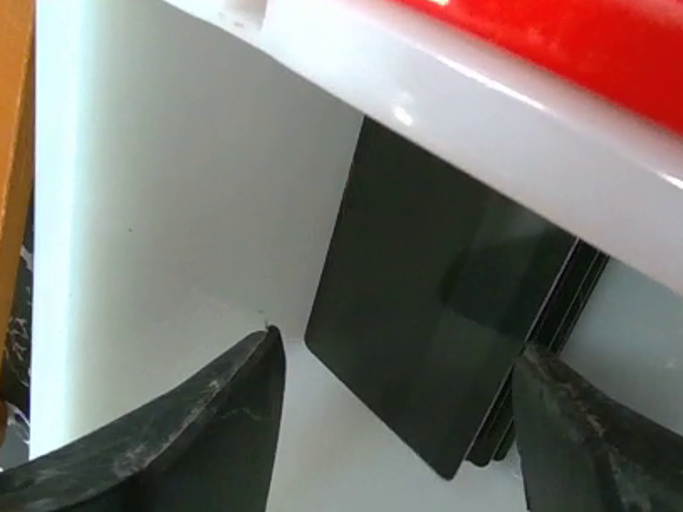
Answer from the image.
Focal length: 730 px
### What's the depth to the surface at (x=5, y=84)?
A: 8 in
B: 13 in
A

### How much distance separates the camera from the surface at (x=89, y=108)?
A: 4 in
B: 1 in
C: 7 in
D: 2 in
A

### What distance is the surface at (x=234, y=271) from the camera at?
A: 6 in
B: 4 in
A

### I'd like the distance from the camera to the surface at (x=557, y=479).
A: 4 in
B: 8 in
A

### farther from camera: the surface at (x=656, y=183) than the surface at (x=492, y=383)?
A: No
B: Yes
A

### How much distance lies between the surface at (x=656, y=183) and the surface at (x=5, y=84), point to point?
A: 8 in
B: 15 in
A

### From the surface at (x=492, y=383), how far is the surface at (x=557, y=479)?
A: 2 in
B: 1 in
A

